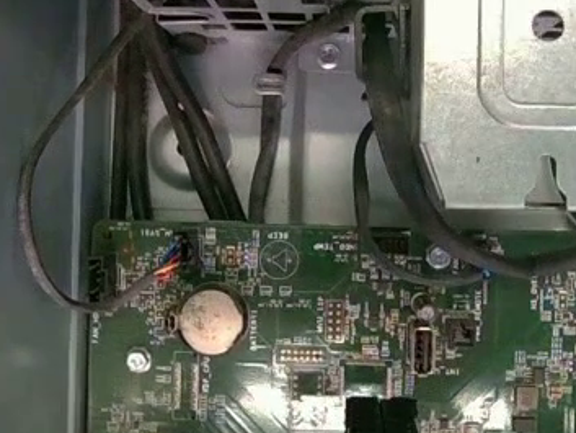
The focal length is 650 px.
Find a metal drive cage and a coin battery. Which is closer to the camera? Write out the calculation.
Metal drive cage: at (540, 20), depth ≈ 12.5 cm
Coin battery: at (214, 317), depth ≈ 19.9 cm
Depths: 12.5 < 19.9
Closer: metal drive cage
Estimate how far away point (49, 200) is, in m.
0.181
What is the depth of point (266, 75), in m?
0.217
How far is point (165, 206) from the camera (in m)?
0.223
